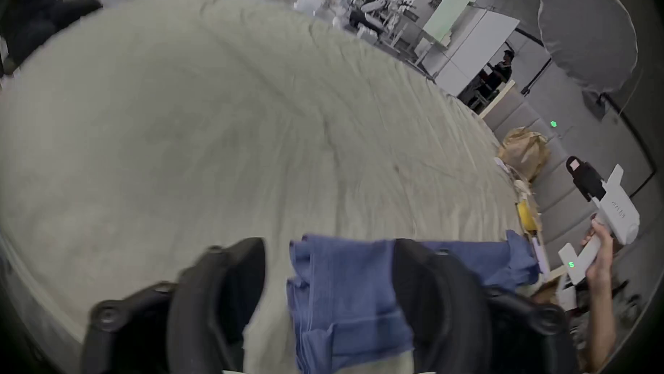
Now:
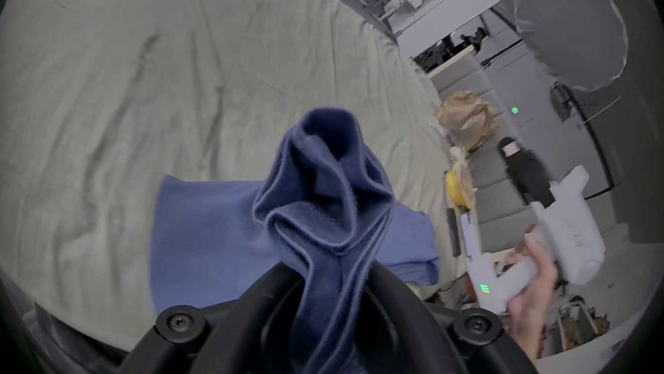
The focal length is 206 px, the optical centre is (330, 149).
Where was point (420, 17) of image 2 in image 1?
[452, 55]
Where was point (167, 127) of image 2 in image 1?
[380, 206]
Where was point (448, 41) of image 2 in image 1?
[483, 73]
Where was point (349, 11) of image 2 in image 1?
[413, 72]
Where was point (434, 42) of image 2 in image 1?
[471, 78]
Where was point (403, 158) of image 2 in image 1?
[492, 199]
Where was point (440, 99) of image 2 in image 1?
[496, 138]
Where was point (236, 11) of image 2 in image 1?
[362, 93]
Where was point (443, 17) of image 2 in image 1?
[474, 51]
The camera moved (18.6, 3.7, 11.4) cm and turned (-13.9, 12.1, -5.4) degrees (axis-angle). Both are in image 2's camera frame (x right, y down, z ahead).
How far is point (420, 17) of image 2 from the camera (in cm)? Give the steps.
Same point in image 1: (452, 55)
Lens distortion: too large to triangulate
Depth: about 282.6 cm
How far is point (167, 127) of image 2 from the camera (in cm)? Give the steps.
Same point in image 1: (380, 206)
Lens distortion: too large to triangulate
Depth: about 18.2 cm
